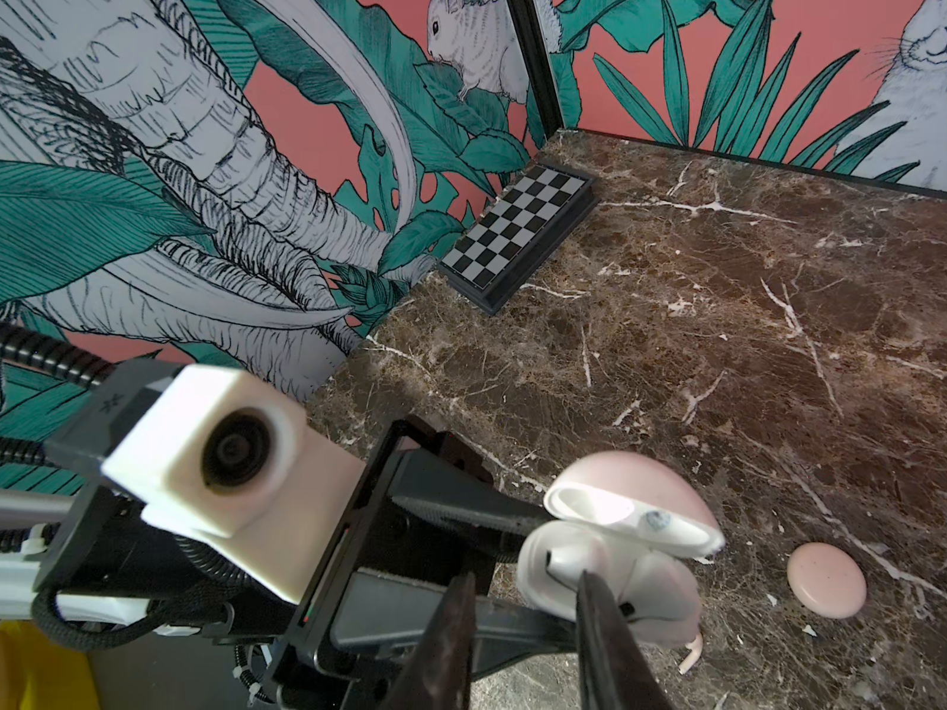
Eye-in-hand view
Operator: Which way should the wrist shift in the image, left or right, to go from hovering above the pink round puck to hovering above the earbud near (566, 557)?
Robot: Left.
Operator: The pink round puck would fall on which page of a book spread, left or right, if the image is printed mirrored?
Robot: Left.
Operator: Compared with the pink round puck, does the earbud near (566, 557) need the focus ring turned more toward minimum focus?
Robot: Yes.
